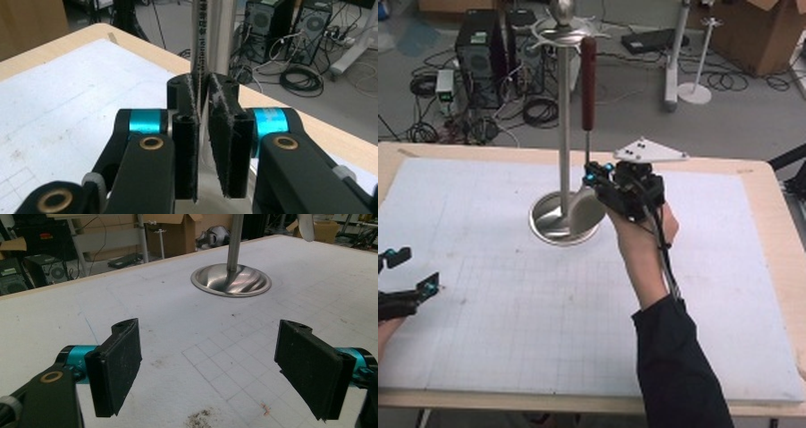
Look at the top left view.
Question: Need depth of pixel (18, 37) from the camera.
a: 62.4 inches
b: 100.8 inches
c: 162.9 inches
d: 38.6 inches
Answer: a

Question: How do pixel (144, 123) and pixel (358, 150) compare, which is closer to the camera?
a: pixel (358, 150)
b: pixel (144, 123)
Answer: b

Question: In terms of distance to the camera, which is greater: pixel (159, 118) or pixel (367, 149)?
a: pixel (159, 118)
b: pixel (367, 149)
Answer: b

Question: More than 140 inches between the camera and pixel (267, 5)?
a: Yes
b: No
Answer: b

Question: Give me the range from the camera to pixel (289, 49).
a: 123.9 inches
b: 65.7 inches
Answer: b

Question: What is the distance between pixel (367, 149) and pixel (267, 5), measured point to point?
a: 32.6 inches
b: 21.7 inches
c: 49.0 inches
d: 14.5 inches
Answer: c

